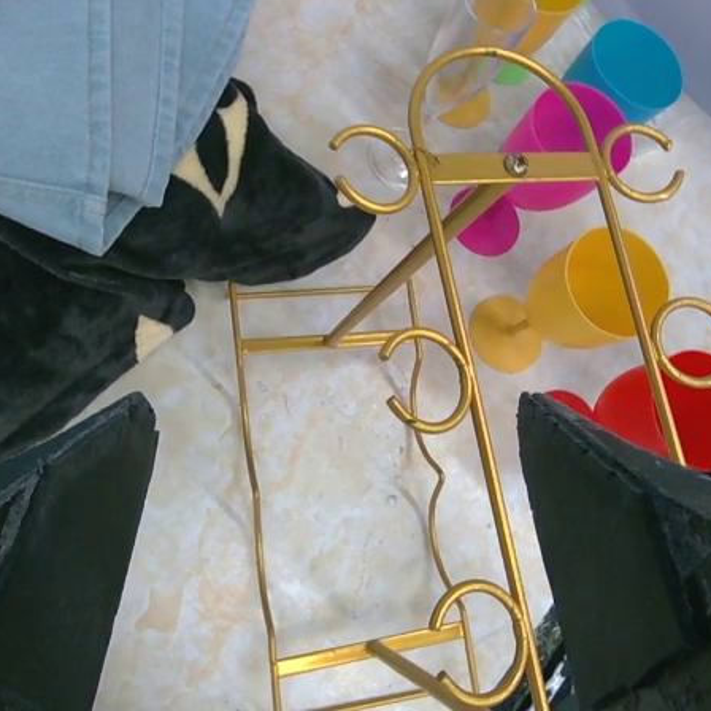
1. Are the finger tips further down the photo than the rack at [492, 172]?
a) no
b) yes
b
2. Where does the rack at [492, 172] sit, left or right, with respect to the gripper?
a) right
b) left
a
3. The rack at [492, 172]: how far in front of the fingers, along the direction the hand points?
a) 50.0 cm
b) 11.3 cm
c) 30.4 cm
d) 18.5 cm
b
